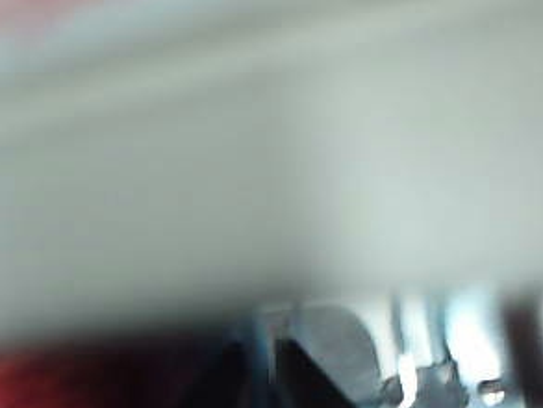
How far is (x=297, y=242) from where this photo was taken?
173 millimetres

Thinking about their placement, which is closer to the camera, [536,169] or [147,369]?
[147,369]

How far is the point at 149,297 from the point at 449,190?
66mm

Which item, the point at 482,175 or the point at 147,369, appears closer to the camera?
the point at 147,369

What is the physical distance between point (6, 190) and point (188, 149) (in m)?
0.04

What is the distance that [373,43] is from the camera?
0.560ft

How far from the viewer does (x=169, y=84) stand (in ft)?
0.58

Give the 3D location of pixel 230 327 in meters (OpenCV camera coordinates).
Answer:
(-0.007, 0.022, 0.148)

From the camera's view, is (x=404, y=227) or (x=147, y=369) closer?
(x=147, y=369)

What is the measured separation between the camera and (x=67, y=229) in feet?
0.58

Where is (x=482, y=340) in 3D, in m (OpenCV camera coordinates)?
(0.059, 0.038, 0.235)

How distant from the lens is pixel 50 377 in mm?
138

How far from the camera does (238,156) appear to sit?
0.17 meters

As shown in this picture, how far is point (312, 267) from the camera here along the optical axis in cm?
17.3

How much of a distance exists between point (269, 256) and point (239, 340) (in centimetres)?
3.9

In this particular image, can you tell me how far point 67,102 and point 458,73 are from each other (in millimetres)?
83

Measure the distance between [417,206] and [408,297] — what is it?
0.061ft

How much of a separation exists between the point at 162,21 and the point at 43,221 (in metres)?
0.05

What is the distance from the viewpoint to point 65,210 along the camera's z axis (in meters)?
0.18

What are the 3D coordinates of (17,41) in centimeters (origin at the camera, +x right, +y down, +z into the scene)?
(-5.6, -3.6, 18.3)

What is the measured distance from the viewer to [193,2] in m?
0.18
